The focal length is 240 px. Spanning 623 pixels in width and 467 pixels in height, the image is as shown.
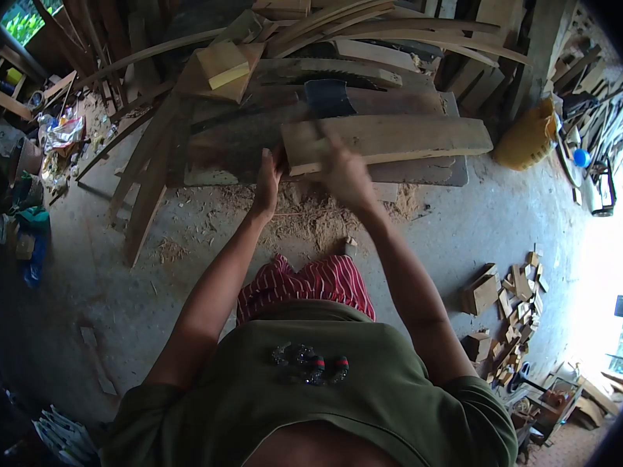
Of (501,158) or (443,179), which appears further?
(501,158)

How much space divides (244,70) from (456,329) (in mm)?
1884

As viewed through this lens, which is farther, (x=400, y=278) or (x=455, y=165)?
(x=455, y=165)

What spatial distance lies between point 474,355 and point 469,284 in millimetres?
567

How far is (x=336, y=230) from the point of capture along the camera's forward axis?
1.342 m

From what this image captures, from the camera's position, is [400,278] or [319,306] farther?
[319,306]

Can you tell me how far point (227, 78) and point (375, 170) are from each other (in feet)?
1.345

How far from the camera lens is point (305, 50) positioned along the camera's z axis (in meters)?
0.597

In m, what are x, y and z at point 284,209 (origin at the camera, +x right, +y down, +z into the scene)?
(-0.145, -0.131, 1.309)

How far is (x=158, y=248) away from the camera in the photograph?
1.232m

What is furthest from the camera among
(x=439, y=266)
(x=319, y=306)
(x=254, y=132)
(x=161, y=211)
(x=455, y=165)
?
(x=439, y=266)

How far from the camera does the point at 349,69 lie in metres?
0.477

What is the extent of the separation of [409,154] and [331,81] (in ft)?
0.807

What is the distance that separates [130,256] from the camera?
110.9 centimetres

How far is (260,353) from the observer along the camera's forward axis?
0.645 ft

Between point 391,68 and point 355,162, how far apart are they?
434 millimetres

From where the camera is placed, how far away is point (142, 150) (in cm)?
77.8

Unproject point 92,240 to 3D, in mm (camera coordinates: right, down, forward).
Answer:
(-1505, 47, 1138)

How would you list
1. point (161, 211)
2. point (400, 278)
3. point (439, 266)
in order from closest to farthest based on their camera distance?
point (400, 278) < point (161, 211) < point (439, 266)

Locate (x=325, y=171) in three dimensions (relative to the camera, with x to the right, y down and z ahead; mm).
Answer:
(22, -95, 362)

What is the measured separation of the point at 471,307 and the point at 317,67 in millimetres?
1619

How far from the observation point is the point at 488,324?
4.688ft

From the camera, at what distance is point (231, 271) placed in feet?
1.153
